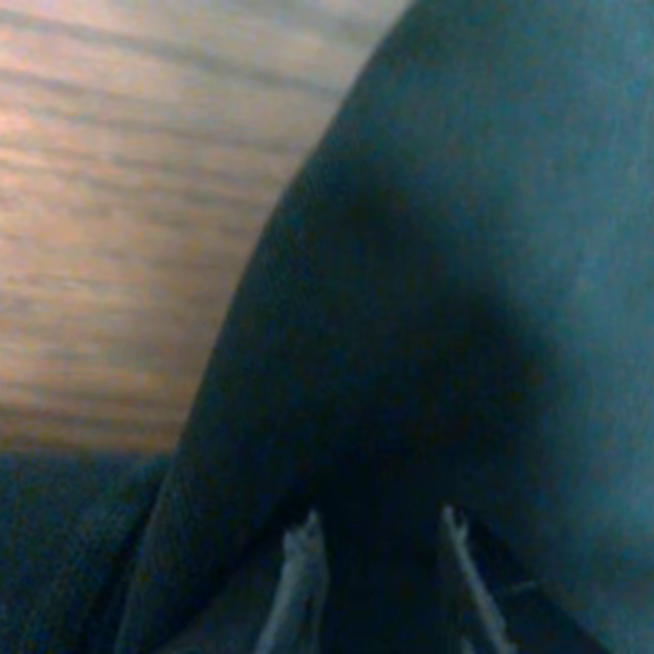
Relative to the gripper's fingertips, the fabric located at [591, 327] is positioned 5 cm right, 2 cm up and 4 cm forward.
